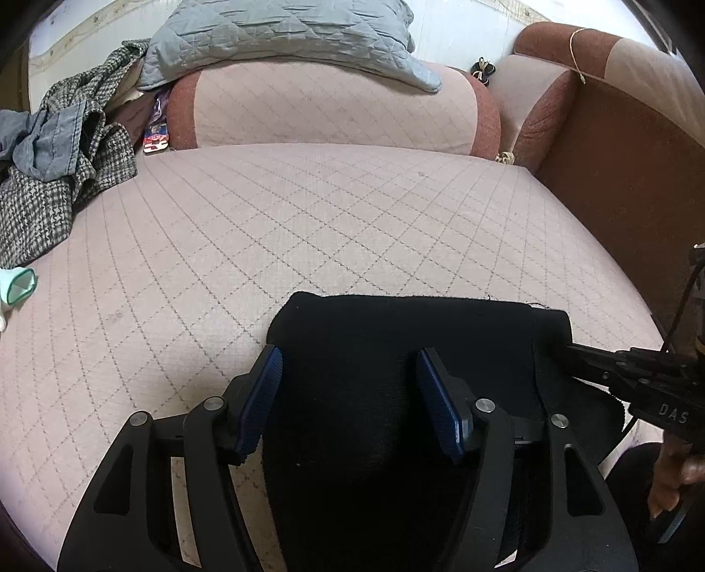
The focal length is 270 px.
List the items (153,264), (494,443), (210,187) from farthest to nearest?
1. (210,187)
2. (153,264)
3. (494,443)

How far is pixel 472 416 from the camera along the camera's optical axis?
2.73 inches

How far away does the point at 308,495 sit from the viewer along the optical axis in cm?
8.7

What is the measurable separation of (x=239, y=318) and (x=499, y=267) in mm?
255

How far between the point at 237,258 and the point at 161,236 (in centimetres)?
10.7

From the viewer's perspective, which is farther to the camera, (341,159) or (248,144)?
(248,144)

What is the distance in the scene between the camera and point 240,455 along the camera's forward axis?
0.198 feet

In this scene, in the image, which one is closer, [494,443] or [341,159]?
[494,443]

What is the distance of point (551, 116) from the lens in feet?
1.462

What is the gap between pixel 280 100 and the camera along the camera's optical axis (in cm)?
43.2

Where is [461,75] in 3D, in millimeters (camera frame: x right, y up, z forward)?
(284, 538, 484)

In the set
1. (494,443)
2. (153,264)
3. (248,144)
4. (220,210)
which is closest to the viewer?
(494,443)

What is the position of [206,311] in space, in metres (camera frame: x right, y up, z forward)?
(-0.108, -0.018, 0.185)

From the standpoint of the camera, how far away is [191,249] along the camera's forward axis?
228 millimetres

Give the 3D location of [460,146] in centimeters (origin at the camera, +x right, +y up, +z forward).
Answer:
(25.6, 32.6, 52.4)

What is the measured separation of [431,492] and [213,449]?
0.278 feet

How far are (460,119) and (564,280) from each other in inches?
17.00

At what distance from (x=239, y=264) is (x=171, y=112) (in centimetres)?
50.7

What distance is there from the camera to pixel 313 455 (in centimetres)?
9.6

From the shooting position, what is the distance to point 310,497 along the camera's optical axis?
0.086 metres

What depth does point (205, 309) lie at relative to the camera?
0.609ft

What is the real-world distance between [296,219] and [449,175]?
0.284 meters

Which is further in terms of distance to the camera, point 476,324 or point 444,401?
point 476,324
